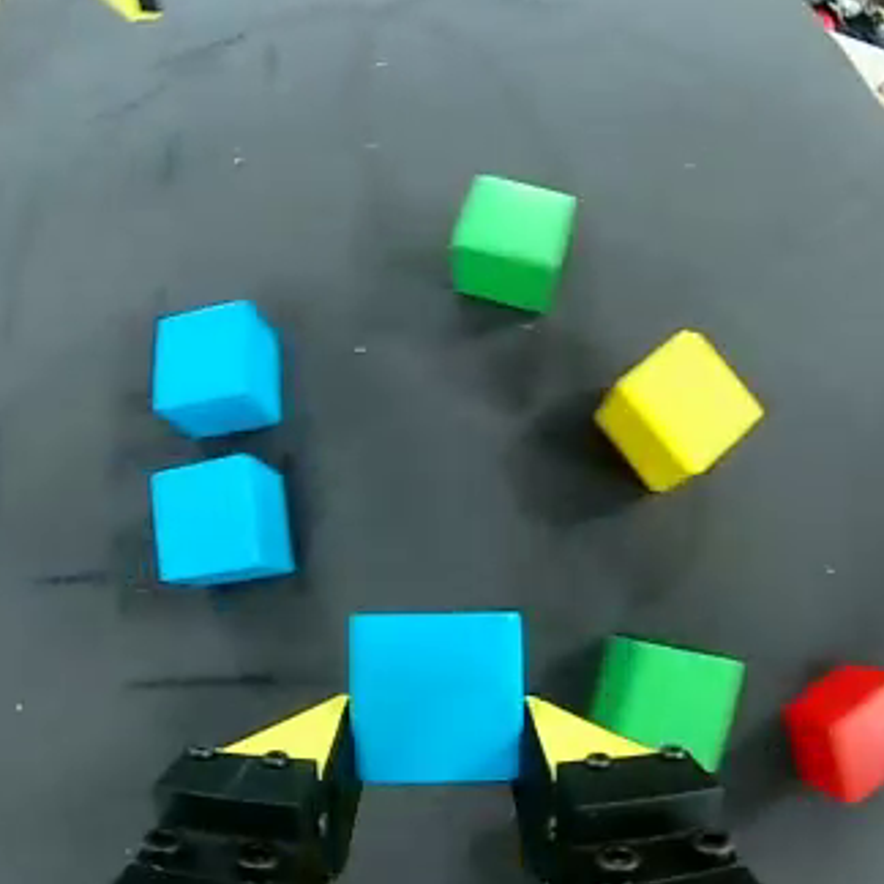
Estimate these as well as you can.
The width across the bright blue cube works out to 32 mm.
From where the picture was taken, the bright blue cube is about 99 mm away.
